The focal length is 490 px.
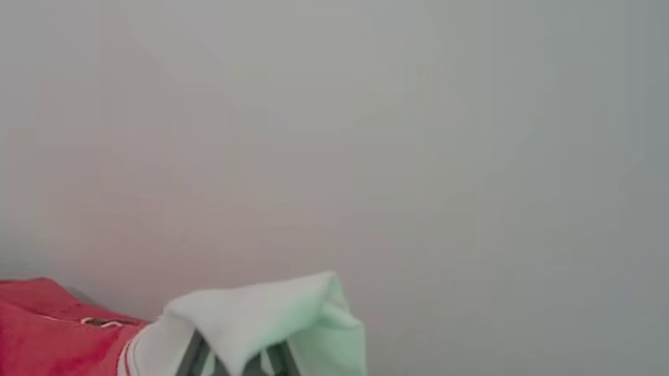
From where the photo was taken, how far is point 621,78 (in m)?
0.260

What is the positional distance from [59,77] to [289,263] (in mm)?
201

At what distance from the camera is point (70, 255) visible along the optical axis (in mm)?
388

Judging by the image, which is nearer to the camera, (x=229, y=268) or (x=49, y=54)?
(x=49, y=54)

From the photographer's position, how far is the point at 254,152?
30.7 cm

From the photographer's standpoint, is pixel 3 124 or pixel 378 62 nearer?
pixel 378 62

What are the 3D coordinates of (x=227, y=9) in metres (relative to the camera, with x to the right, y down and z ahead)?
(-0.056, -0.094, 0.261)

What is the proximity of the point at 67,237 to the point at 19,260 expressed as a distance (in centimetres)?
7.7

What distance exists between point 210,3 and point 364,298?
0.220 meters

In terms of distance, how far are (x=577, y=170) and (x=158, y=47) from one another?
0.235 m

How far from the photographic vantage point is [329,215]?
0.326 m

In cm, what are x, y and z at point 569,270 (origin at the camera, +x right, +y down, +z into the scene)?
(13.6, 5.0, 32.4)

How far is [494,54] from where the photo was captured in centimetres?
26.1

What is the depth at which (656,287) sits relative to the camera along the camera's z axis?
0.322 meters

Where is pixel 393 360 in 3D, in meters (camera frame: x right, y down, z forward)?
(0.045, 0.134, 0.392)

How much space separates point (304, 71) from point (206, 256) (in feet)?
0.537

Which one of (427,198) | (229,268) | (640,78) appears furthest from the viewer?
(229,268)

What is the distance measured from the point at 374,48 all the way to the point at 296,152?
7.4 cm

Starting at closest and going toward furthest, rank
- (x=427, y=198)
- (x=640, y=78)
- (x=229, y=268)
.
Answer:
(x=640, y=78), (x=427, y=198), (x=229, y=268)

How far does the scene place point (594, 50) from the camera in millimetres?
255

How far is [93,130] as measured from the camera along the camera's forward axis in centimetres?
31.4

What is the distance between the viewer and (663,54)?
0.252m

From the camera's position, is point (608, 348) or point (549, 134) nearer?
point (549, 134)
